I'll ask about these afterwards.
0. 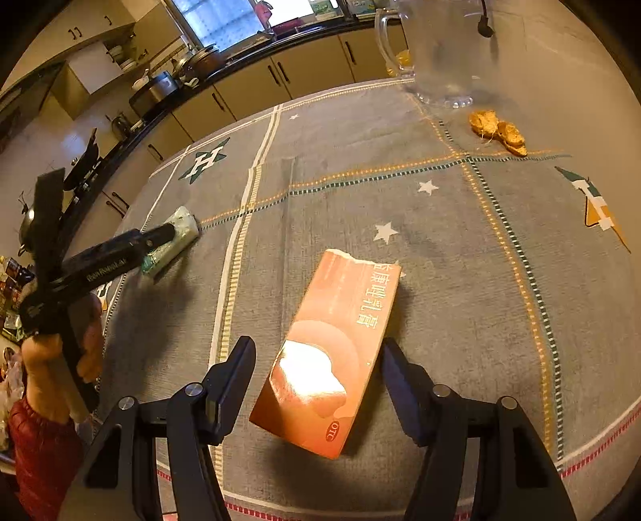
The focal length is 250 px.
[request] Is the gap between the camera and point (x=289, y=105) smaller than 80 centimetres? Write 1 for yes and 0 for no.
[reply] 1
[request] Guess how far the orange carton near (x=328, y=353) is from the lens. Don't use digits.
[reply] Eleven centimetres
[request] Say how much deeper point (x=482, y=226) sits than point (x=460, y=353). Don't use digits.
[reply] Three centimetres
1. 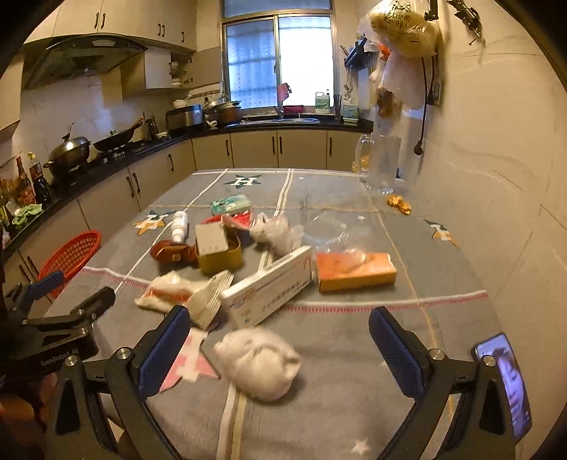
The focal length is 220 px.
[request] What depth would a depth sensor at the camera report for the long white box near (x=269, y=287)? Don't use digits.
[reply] Twenty-one centimetres
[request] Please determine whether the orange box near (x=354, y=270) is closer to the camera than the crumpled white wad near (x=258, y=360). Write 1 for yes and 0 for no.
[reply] 0
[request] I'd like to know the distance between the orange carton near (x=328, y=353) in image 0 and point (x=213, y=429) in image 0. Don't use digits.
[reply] Six centimetres
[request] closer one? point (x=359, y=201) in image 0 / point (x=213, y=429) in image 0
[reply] Point (x=213, y=429) in image 0
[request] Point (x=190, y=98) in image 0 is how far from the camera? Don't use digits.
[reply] One hundred three centimetres
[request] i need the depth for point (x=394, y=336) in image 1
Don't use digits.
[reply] Eight centimetres
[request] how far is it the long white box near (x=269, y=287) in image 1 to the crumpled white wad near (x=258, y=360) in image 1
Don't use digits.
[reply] Eight centimetres
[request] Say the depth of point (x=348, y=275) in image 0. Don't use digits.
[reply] Twelve centimetres
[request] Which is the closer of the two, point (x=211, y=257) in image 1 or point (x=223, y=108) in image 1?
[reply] Point (x=211, y=257) in image 1
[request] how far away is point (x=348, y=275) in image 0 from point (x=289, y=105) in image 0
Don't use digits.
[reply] Thirty-seven centimetres
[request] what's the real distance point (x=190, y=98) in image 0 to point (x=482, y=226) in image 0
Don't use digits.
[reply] One hundred sixty-one centimetres
